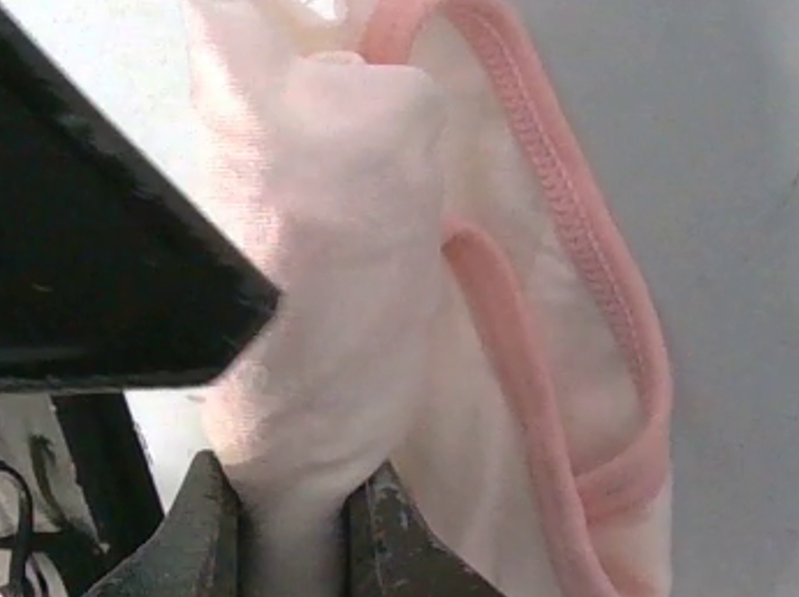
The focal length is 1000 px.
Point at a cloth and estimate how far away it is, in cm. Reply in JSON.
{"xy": [459, 355], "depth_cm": 14.7}
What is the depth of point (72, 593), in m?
0.284
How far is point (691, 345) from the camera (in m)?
0.128
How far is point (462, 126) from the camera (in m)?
0.144
